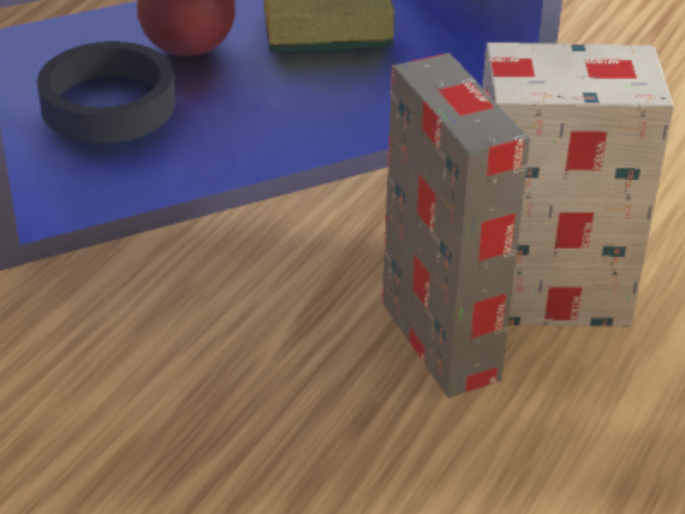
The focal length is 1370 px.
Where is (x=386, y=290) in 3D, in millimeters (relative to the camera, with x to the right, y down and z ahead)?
(26, 20, 826)

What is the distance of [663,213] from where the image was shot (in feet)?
2.99

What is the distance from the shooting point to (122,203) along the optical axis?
2.906 feet

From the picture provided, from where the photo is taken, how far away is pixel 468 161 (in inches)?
26.44

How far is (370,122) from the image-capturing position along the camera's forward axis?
95.9 cm

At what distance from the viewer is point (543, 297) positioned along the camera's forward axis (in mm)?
810

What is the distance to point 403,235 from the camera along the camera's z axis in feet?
2.55

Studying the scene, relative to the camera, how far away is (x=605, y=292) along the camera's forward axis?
0.81m

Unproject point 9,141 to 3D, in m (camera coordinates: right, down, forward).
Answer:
(-0.227, -0.079, 0.936)

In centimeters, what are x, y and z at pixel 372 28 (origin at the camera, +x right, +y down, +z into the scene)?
(2.2, -17.1, 102.3)

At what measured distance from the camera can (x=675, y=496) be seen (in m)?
0.73

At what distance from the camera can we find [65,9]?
1103 mm
